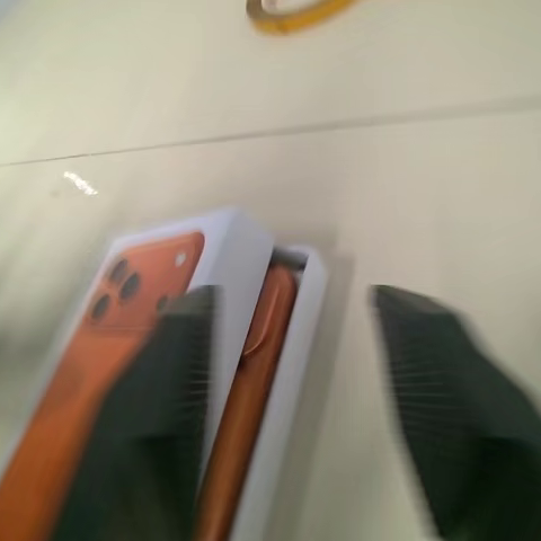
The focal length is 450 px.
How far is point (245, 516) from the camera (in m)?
0.135
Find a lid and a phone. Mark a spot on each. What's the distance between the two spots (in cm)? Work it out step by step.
Lid: at (240, 259), depth: about 16.5 cm
Phone: at (269, 315), depth: about 16.4 cm
Gap across the image: about 2.3 cm
Depth gap = 16.5 - 16.4 = 0.1 cm
Total distance = sqrt(gap across the image^2 + depth gap^2) = sqrt(2.3^2 + 0.1^2) = 2.3 cm
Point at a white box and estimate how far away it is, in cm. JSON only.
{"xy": [295, 339], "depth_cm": 16.6}
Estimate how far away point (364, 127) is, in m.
0.241
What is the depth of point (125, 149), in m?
0.351
